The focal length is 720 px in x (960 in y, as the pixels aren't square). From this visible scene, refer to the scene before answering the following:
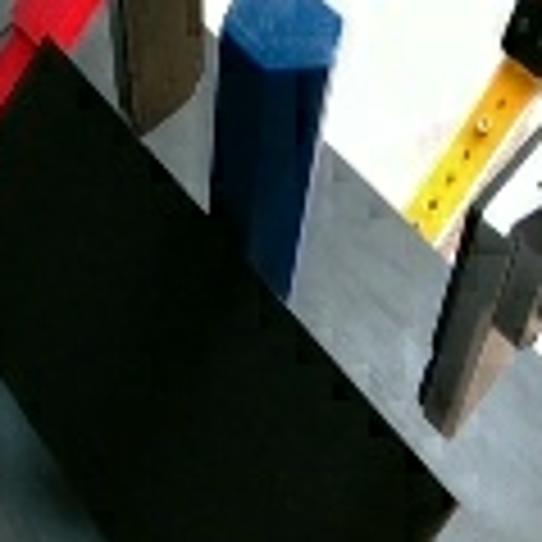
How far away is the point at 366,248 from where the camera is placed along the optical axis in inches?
19.26

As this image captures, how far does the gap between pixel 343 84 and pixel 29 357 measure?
0.524 m

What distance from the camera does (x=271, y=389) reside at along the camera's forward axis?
0.436 ft

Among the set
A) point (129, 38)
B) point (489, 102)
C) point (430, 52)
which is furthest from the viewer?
point (430, 52)

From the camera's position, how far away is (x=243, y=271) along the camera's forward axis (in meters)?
0.140

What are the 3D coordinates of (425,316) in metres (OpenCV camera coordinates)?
(0.100, 0.023, 0.464)

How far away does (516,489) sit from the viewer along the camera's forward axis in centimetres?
39.7

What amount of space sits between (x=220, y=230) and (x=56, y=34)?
150 millimetres

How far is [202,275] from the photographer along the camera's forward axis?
142mm

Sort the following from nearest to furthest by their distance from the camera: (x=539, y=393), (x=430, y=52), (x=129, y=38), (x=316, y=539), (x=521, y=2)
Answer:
(x=316, y=539) → (x=129, y=38) → (x=539, y=393) → (x=521, y=2) → (x=430, y=52)

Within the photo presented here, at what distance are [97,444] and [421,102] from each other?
535mm

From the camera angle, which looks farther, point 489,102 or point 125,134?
point 489,102

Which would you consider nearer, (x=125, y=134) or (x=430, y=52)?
(x=125, y=134)

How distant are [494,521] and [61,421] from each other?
0.297 metres

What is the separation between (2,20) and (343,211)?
264mm

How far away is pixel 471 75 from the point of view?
0.628 metres

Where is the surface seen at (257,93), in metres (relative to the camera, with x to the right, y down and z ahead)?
(-0.002, -0.023, 0.127)

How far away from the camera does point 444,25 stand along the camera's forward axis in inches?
25.05

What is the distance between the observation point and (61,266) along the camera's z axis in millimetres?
153

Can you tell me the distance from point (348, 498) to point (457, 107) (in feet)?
1.773

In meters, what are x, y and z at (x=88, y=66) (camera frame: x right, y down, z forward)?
(-0.133, -0.111, 0.529)

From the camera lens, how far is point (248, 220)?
14.2cm

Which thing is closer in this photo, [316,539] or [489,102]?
[316,539]
